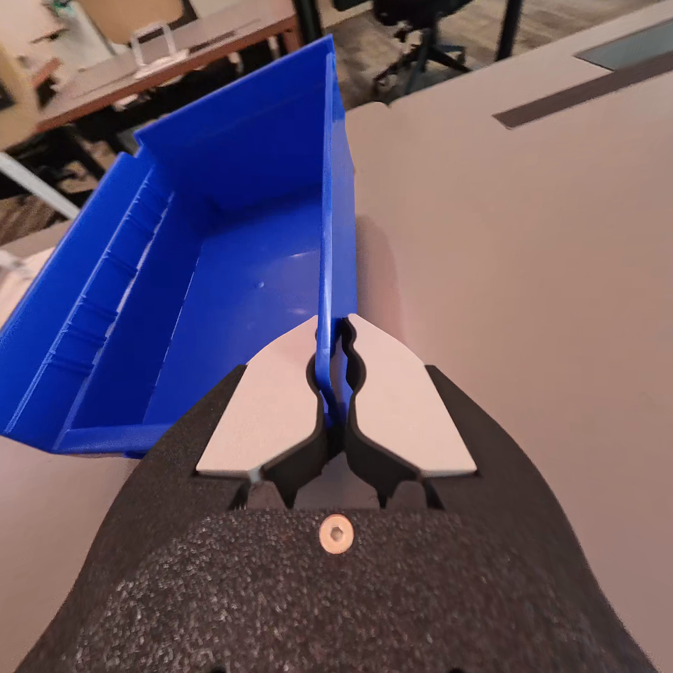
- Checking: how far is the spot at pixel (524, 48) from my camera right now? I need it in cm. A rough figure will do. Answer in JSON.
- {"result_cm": 192}
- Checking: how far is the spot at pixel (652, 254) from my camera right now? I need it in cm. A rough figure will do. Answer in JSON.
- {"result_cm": 23}
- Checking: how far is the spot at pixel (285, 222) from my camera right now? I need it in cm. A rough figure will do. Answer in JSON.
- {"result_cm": 30}
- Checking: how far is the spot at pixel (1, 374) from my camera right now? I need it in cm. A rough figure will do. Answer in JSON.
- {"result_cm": 16}
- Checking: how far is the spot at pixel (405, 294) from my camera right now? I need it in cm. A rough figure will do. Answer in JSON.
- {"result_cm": 26}
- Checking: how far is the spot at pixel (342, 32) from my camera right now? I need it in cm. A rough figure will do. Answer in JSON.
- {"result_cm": 306}
